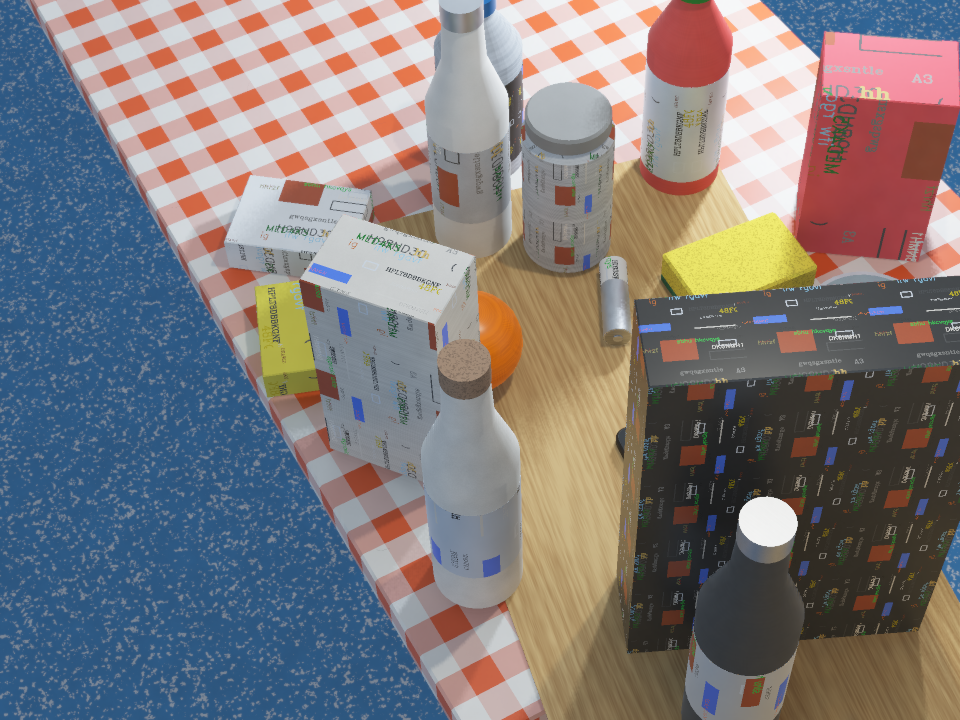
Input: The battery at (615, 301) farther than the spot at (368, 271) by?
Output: Depth-wise, the battery at (615, 301) exceeds the spot at (368, 271) by 19.1 cm.
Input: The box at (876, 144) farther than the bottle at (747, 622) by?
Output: Depth-wise, the box at (876, 144) exceeds the bottle at (747, 622) by 27.0 cm.
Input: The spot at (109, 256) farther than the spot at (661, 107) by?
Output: Depth-wise, the spot at (109, 256) exceeds the spot at (661, 107) by 127.1 cm.
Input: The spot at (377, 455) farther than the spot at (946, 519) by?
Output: Depth-wise, the spot at (377, 455) exceeds the spot at (946, 519) by 19.1 cm.
